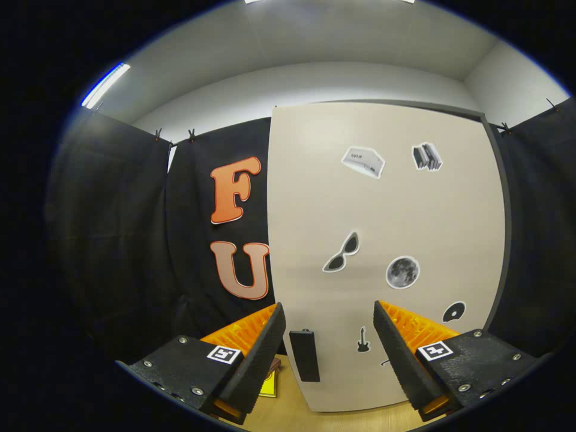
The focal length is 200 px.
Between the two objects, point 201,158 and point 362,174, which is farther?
point 201,158

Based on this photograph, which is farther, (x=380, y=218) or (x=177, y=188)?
(x=177, y=188)

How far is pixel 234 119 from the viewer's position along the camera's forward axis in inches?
37.99

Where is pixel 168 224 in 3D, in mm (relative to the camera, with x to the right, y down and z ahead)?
(-614, 37, 863)

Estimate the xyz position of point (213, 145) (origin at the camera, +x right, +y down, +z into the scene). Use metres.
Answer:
(-0.399, -0.412, 0.911)

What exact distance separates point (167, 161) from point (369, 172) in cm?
111.2

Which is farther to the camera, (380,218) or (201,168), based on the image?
(201,168)

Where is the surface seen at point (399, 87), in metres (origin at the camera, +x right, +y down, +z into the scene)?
(0.596, -0.906, 0.789)

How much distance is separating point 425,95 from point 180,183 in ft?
4.918

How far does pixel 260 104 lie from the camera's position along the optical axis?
3.107ft

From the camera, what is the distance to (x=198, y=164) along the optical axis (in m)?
0.909

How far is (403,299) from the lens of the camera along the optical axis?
22.8cm

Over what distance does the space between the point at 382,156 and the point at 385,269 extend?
18.7 cm

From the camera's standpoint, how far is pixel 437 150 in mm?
224

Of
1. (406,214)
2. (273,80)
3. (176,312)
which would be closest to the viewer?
(406,214)

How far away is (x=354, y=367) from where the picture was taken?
9.19 inches

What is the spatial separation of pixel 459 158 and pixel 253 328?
368 mm

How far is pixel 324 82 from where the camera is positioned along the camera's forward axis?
0.889 metres

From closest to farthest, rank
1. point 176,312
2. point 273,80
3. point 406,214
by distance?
point 406,214 → point 176,312 → point 273,80

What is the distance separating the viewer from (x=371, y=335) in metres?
0.234

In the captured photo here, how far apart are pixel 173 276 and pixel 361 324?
91.0cm

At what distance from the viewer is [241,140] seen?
0.870 m

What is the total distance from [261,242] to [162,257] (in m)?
0.534
